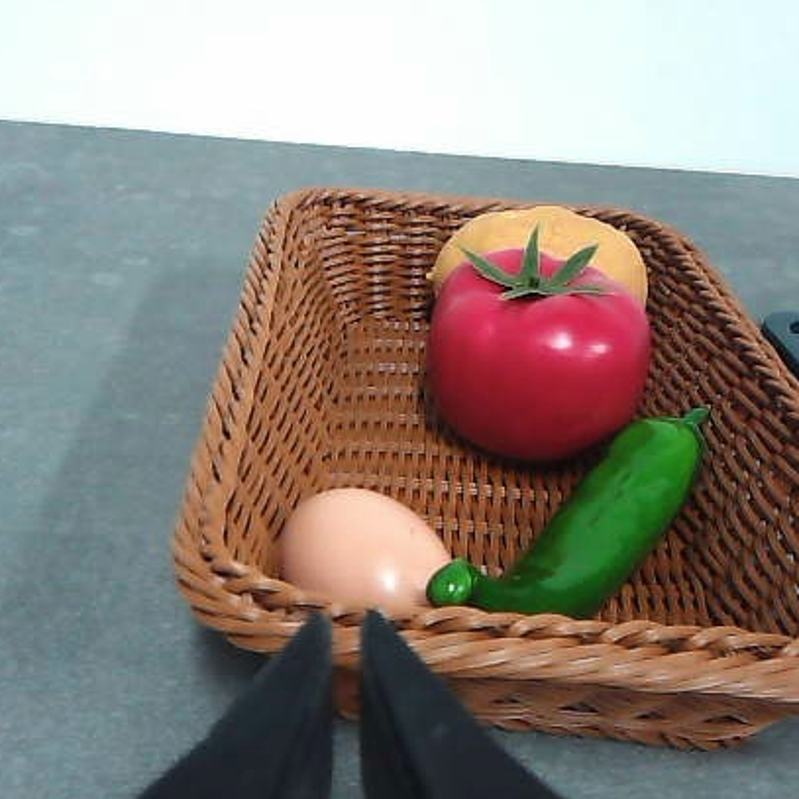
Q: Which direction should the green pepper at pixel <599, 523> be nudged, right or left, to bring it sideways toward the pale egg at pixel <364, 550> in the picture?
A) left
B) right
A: A
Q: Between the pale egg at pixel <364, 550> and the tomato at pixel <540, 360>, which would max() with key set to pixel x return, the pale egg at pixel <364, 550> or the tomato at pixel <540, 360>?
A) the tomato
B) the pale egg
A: A
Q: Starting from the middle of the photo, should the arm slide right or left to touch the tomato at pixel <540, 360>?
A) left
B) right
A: B
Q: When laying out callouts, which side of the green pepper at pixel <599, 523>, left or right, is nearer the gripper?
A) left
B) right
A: A
